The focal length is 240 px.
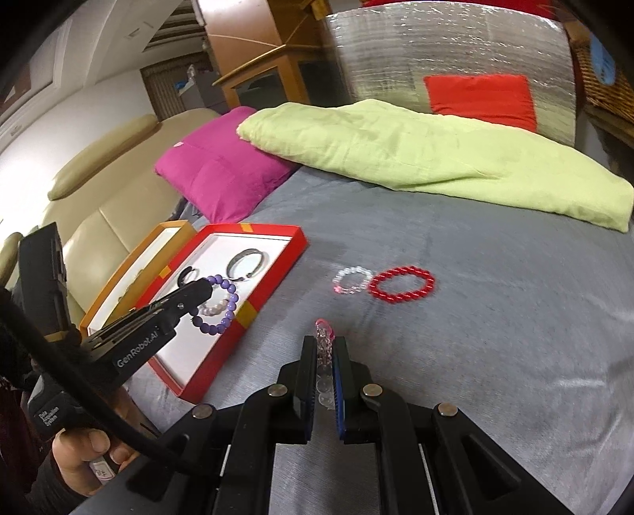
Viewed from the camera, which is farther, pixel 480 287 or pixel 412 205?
pixel 412 205

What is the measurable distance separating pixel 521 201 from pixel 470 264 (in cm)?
19.9

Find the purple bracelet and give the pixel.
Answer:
(222, 313)

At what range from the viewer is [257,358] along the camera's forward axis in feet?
0.802

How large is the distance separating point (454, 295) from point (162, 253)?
0.491 m

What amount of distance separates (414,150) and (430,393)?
396mm

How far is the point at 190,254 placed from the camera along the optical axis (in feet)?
1.460

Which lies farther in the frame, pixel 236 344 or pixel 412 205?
pixel 412 205

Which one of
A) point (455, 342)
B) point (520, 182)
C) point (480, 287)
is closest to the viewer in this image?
point (455, 342)

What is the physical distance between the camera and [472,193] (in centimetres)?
34.0

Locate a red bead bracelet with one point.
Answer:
(402, 283)

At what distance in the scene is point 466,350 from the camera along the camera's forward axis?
0.609 ft

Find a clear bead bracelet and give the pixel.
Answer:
[353,279]

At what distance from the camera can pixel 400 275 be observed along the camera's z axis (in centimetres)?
27.4

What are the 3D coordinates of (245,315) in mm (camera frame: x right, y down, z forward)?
(-86, 42, 266)

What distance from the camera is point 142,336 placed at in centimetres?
10.5

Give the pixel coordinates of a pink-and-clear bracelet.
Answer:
(324, 331)

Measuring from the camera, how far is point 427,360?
193 mm

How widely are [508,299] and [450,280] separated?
0.073 metres

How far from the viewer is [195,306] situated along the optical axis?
176 millimetres

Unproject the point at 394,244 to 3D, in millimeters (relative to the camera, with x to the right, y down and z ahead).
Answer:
(98, -47, 314)
